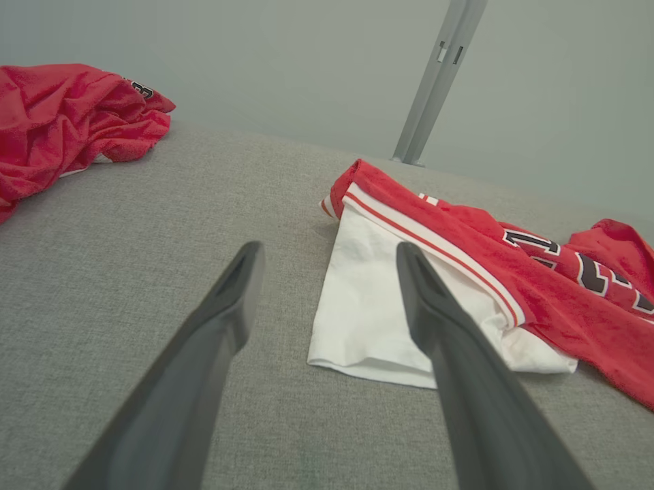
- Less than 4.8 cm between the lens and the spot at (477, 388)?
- No
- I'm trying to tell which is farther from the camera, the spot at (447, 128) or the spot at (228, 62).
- The spot at (447, 128)
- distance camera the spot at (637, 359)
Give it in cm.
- 23.0 cm
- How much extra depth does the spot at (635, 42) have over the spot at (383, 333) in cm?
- 44.5 cm
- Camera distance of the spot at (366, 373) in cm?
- 19.2 cm
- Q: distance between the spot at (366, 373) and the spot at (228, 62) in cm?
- 63.2 cm
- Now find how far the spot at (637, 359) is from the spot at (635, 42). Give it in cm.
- 77.4 cm
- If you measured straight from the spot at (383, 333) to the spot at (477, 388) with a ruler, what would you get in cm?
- 13.9 cm
